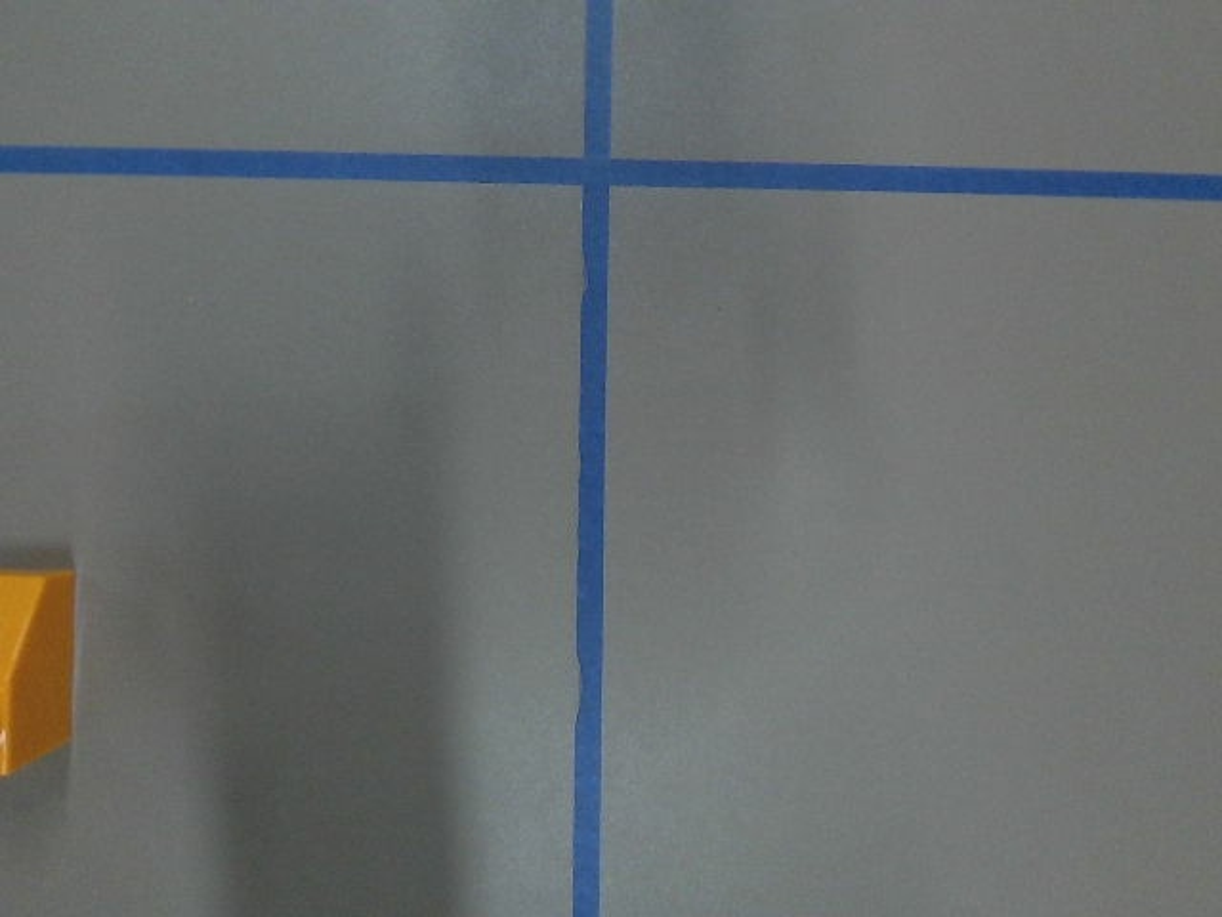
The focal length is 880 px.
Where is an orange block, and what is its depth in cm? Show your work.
Location: (29, 671)
Edge pixels: (38, 551), (38, 761)
Size in pixels = 761 − 551 = 210 px
Physical size ≈ 7.4 cm
Depth = focal length × physical size ÷ size in pixels = 880 × 7.4 ÷ 210 = 31.0 cm
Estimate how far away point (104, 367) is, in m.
0.322
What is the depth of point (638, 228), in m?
0.330
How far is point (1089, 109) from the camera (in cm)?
33.7
